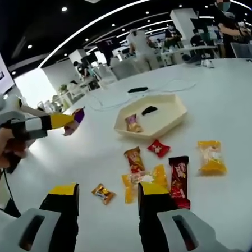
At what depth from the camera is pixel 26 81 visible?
3.408m

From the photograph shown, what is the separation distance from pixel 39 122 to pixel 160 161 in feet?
0.775

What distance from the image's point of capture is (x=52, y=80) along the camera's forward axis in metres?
4.324

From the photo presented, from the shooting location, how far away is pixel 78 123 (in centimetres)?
22.8

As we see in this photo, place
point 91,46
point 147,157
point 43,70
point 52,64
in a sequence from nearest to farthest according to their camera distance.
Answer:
point 147,157 < point 43,70 < point 52,64 < point 91,46

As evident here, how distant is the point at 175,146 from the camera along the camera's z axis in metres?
0.228

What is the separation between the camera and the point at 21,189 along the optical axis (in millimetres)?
253

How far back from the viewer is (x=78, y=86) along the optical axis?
3.204 m

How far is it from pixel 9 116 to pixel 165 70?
3.042ft

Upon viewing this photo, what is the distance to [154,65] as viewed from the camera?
2.130m

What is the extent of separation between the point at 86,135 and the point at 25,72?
5.512 m

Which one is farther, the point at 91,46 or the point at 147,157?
the point at 91,46

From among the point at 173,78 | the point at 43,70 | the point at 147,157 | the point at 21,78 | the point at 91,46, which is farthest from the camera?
the point at 91,46

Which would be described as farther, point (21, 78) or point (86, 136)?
point (21, 78)

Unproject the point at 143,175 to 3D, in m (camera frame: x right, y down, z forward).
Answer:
(0.030, 0.079, 0.179)

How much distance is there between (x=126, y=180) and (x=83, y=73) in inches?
177.34

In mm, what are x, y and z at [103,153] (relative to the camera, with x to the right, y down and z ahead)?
(-57, 69, 295)

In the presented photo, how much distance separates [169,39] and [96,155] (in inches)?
133.14

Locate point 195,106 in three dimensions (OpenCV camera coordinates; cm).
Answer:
(21.0, -5.8, 30.9)

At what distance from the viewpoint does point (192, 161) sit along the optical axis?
0.183m

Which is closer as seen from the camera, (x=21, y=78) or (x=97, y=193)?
(x=97, y=193)

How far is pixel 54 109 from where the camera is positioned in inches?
151.91

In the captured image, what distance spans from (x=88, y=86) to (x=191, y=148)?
158.75 inches
